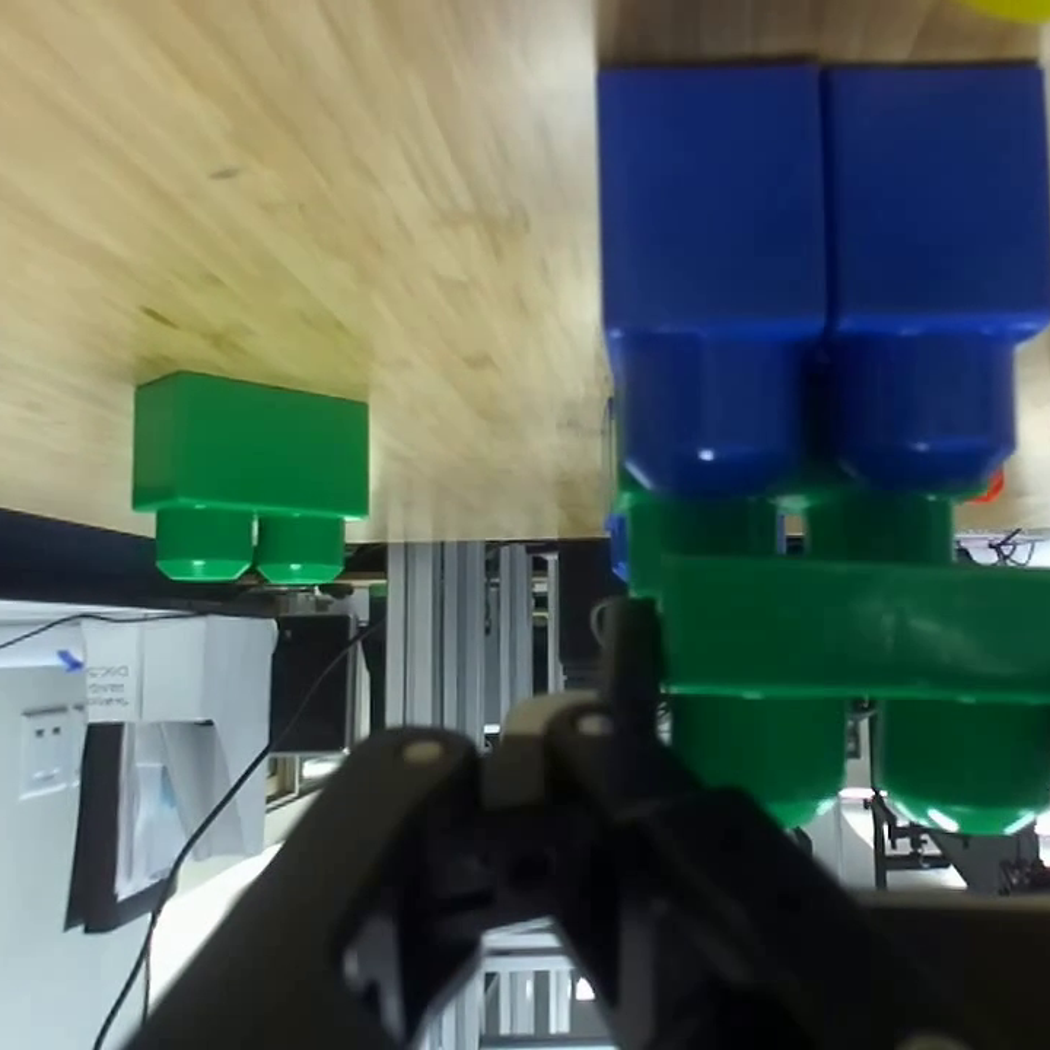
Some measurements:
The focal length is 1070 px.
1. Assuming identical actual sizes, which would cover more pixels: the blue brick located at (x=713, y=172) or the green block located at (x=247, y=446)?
the blue brick
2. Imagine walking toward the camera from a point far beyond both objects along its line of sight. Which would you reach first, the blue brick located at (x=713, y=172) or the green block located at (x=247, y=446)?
the green block
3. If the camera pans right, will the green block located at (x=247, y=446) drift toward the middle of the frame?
no
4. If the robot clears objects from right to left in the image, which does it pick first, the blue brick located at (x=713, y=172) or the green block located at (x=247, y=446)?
the blue brick
